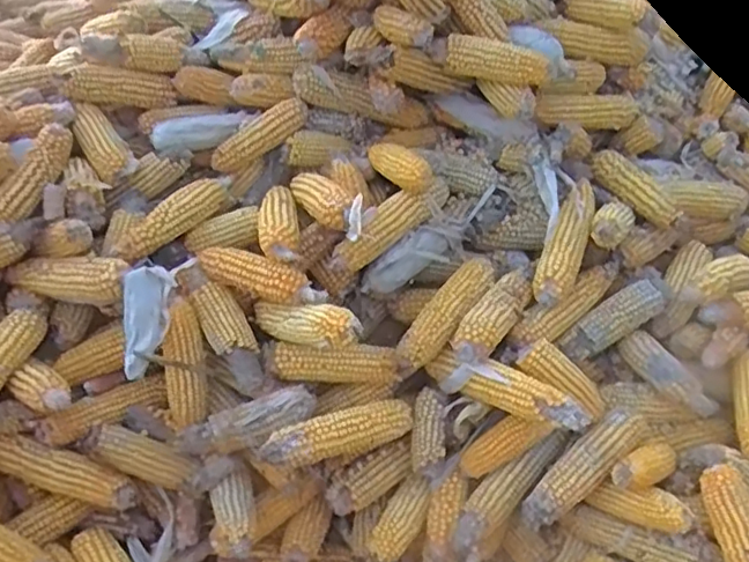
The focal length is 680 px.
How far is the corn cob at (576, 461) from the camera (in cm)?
76.9
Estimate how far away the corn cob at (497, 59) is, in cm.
79.9
